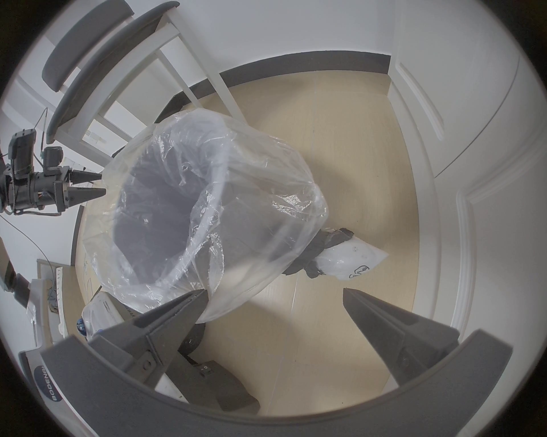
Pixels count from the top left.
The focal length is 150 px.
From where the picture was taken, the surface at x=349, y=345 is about 0.223 meters away.
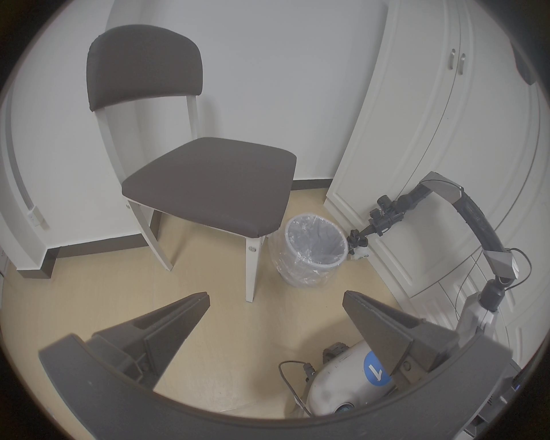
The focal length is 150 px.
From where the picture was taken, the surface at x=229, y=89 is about 0.514 meters away.
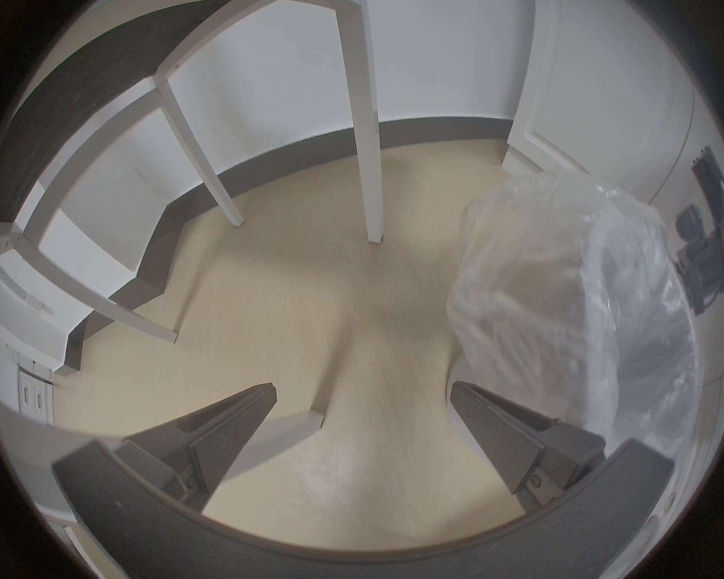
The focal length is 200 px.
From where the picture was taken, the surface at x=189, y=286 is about 0.380 meters away.
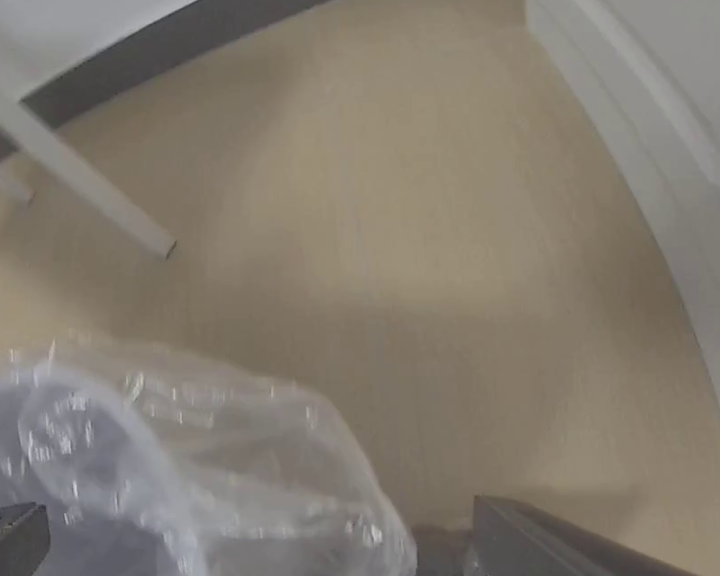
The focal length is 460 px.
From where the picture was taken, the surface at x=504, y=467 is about 0.354 meters away.
